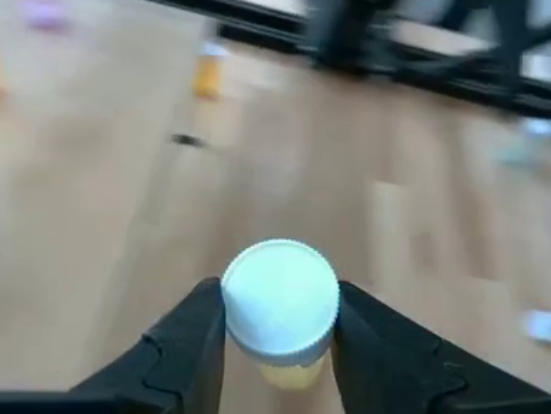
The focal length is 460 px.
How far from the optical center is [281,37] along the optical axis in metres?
0.647

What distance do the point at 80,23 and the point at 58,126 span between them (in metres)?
0.116

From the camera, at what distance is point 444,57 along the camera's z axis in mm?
667

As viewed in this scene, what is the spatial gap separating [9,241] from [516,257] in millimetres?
489

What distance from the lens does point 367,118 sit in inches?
23.66

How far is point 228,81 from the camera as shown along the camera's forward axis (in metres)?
0.585

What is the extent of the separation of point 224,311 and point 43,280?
0.536 ft

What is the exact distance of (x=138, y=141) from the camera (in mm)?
288

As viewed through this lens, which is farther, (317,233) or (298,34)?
(298,34)

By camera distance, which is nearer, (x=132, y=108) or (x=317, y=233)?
(x=132, y=108)

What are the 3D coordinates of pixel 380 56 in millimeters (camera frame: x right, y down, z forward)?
(143, -207, 650)

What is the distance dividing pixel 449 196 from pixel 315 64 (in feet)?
0.847

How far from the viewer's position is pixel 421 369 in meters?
0.067

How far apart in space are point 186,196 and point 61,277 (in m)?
0.241

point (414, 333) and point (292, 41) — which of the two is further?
point (292, 41)

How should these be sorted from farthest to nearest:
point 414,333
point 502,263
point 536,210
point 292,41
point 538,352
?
point 292,41 > point 536,210 > point 502,263 > point 538,352 > point 414,333

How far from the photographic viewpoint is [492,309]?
1.505 feet

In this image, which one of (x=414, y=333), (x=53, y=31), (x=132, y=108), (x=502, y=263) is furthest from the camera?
(x=502, y=263)

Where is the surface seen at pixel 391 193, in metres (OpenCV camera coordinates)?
(0.129, -0.015, 0.527)

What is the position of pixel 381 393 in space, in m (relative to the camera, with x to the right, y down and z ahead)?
(0.017, 0.031, 0.076)

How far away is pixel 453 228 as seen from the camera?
0.515 m

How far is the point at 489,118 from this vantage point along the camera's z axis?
0.666m

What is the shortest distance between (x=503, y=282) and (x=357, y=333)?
45.7 cm
